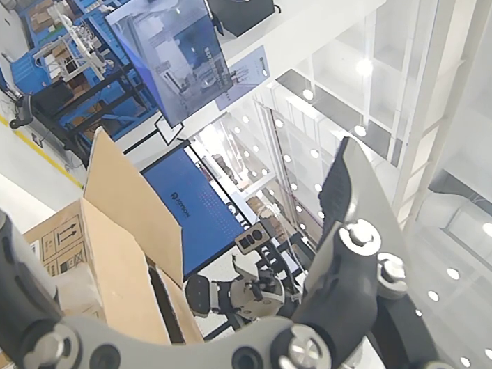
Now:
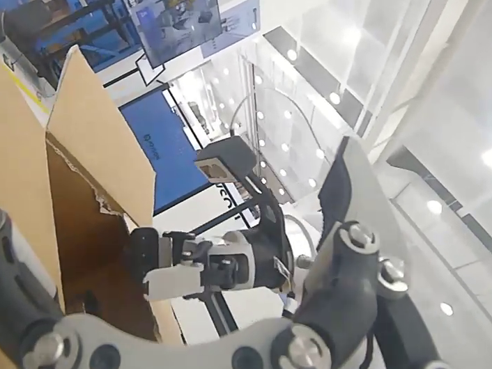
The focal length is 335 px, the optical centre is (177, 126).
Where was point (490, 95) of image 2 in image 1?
out of view
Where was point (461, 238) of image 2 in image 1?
out of view
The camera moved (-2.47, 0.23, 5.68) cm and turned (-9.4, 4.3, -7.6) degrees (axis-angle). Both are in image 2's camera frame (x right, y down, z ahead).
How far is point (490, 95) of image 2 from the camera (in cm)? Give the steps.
Match in image 1: out of view, so can't triangulate
Depth ~ 392.3 cm
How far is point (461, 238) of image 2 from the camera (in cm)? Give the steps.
Match in image 1: out of view, so can't triangulate
Depth ~ 488.6 cm
